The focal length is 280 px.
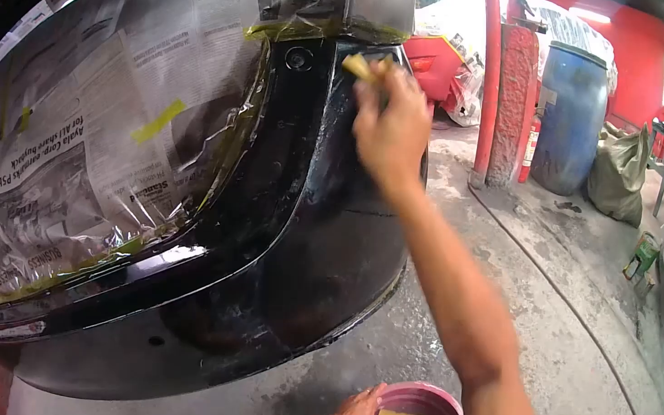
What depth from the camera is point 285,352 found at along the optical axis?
41.2cm

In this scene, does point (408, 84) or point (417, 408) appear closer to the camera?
point (408, 84)

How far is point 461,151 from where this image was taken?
1.989 m

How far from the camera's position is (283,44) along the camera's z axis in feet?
1.015

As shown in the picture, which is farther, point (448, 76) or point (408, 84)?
point (448, 76)

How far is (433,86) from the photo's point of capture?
2.051 metres

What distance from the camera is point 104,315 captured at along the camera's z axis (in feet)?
0.787

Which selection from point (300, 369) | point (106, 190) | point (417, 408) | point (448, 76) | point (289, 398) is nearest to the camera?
point (106, 190)

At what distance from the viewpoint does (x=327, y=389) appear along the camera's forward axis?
2.325 feet

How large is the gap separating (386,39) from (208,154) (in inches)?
10.55

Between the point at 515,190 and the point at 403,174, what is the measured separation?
1666 mm

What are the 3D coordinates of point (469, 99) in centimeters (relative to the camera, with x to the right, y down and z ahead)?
(134.3, -108.3, 235.5)

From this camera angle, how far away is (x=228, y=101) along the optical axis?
29.8 centimetres

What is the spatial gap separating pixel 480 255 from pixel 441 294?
111.8cm

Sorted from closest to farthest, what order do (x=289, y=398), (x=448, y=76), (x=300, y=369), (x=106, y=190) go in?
(x=106, y=190) → (x=289, y=398) → (x=300, y=369) → (x=448, y=76)

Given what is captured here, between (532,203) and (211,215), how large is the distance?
5.770 feet

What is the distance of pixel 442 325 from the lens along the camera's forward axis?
243 mm

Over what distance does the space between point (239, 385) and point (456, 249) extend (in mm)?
836

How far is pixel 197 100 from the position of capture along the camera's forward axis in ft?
0.917

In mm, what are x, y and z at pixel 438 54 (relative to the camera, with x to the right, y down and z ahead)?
(886, -1289, 1950)

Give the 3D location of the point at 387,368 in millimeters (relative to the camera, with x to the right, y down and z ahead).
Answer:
(180, 497, 757)

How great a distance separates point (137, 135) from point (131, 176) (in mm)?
50

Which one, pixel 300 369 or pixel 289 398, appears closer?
pixel 289 398
